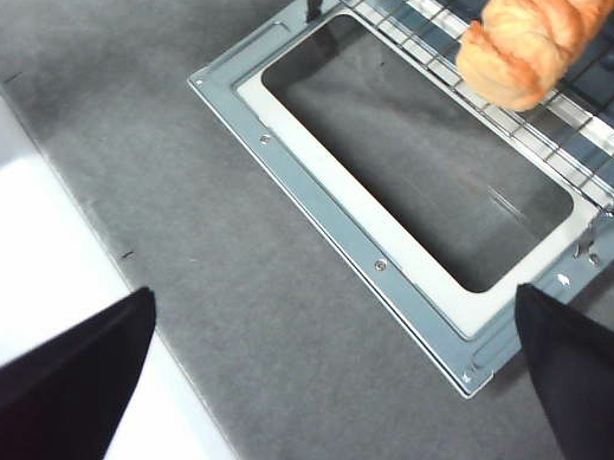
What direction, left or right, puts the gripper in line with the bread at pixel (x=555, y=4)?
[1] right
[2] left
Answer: [1]
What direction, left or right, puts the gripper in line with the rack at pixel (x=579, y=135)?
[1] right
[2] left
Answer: [1]
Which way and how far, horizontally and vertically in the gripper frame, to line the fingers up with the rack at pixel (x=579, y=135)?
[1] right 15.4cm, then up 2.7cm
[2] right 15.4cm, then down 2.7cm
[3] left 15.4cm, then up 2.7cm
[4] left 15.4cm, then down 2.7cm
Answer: [2]
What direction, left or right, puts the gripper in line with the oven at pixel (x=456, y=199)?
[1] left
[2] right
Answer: [2]
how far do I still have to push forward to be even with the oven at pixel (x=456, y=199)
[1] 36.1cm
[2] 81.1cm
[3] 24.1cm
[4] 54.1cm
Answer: [3]
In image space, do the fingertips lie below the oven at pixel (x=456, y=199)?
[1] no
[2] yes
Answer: [2]
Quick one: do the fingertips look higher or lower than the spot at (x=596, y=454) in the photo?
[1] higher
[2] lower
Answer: [1]
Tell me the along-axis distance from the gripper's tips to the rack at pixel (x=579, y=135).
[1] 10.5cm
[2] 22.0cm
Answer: [2]
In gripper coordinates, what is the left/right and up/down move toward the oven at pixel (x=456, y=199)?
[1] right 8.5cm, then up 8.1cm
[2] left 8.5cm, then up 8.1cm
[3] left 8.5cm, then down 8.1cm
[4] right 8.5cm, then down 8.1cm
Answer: [4]
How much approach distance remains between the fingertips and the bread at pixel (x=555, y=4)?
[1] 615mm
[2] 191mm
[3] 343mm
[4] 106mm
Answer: [2]
